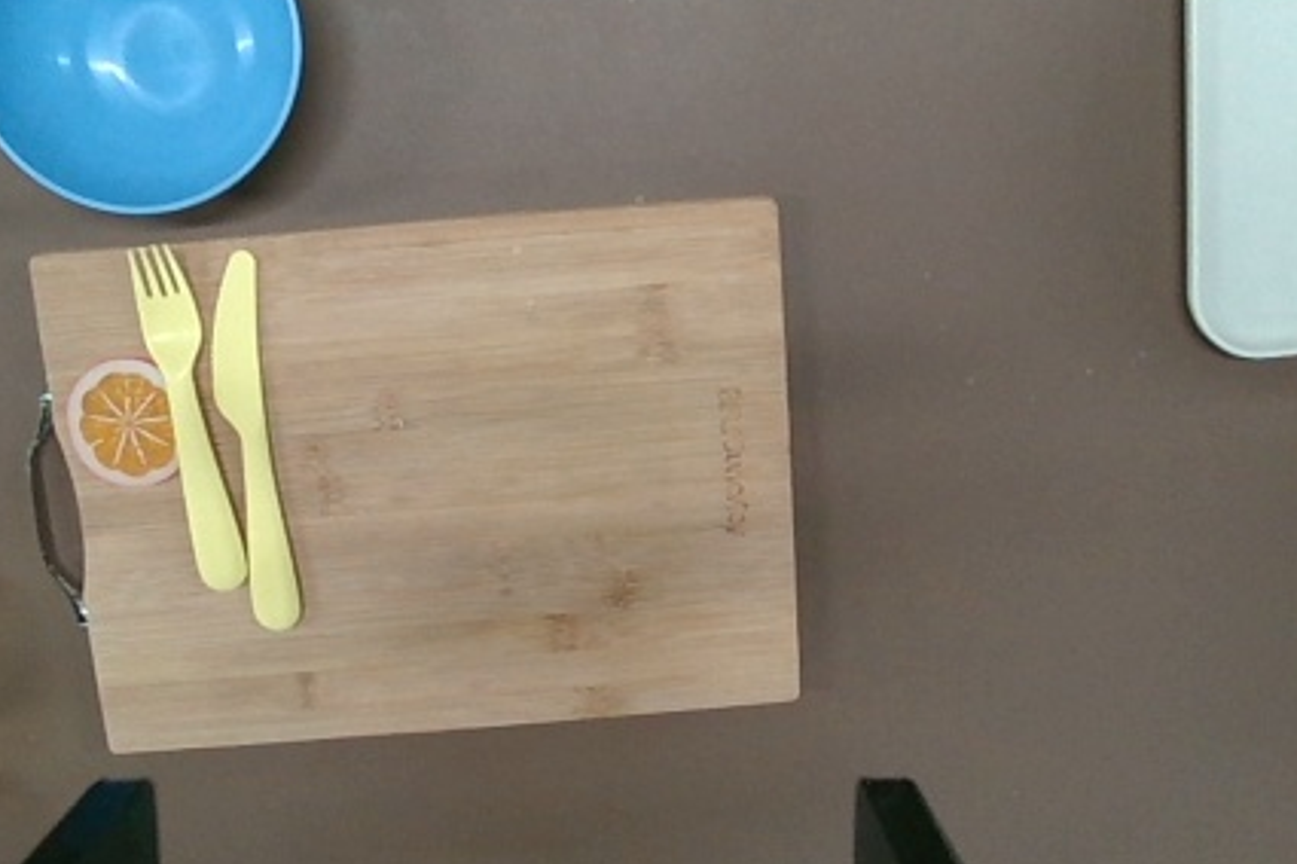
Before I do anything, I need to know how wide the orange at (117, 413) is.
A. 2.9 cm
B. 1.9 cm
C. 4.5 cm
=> C
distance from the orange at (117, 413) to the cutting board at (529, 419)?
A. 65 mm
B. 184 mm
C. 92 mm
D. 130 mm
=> B
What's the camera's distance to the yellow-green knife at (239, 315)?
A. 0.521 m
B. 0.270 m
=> A
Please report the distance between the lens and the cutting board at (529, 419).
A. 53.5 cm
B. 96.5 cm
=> A
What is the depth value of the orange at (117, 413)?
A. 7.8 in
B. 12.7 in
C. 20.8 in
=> C
